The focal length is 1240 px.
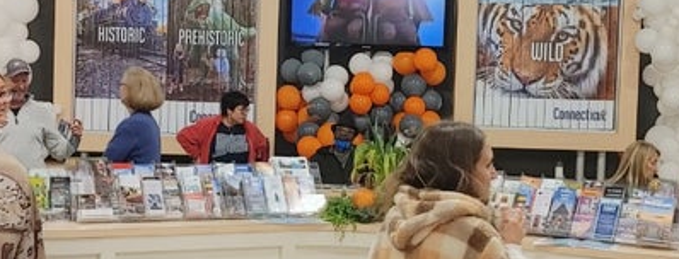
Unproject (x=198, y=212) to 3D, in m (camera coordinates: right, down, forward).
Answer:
(-0.65, 0.38, 5.69)

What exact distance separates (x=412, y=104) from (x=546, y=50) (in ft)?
2.81

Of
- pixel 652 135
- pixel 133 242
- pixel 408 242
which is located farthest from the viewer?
pixel 652 135

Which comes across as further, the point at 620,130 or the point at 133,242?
the point at 620,130

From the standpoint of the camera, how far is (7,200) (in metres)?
2.41

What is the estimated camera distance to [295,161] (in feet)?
20.2

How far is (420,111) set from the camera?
7543mm

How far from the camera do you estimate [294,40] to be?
296 inches

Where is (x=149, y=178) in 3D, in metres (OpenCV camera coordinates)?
(-0.87, 0.22, 5.66)

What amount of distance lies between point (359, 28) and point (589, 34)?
4.42ft

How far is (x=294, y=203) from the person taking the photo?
19.4 ft

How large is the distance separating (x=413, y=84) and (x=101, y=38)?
190 centimetres

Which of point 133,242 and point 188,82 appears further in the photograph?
point 188,82

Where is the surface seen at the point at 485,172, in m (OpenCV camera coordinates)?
(0.37, 0.11, 3.17)

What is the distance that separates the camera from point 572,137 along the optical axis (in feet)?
24.3

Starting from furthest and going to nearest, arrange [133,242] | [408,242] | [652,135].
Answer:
1. [652,135]
2. [133,242]
3. [408,242]

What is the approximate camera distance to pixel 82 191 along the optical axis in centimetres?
546

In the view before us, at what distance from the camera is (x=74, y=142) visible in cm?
654

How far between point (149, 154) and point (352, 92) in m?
1.75

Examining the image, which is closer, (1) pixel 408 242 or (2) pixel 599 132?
(1) pixel 408 242

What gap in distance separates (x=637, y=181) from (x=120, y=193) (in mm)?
2533

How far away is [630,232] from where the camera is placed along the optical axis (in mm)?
5152

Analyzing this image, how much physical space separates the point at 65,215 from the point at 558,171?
10.5 ft
